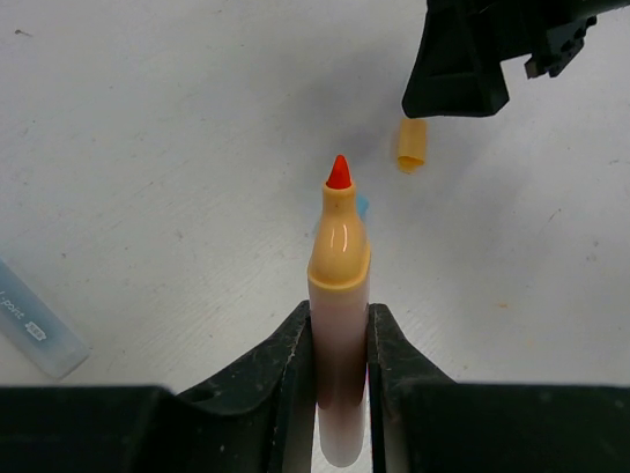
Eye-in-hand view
distance from camera to the marker at (340, 258)?
A. 10cm B. 20cm C. 5cm D. 3cm

A.

